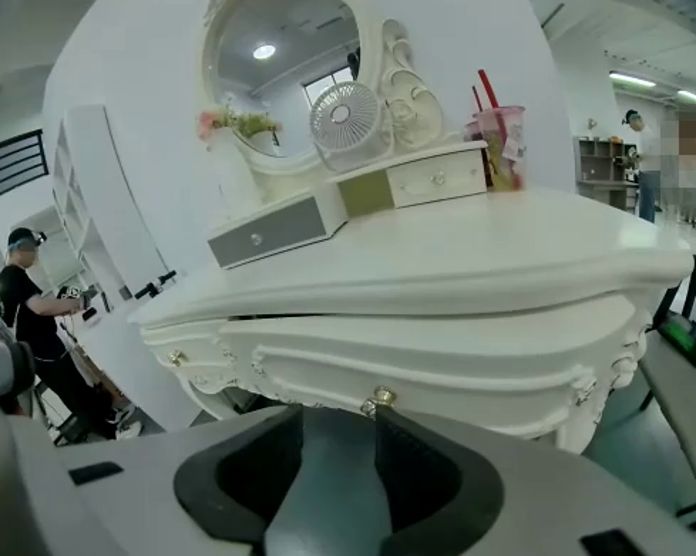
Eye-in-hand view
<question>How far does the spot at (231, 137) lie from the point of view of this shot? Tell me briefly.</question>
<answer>Depth: 0.477 metres.</answer>
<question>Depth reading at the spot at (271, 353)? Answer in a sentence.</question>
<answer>The camera is 0.210 metres from the spot at (271, 353).</answer>
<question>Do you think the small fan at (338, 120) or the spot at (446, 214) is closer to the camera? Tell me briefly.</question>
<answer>The spot at (446, 214), I think.</answer>
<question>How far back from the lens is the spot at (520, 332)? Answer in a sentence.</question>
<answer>The depth is 0.115 metres.</answer>
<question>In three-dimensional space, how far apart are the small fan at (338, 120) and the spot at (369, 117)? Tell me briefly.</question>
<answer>About 0.062 metres apart.</answer>
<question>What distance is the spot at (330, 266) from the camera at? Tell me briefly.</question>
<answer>0.212 metres, roughly.</answer>
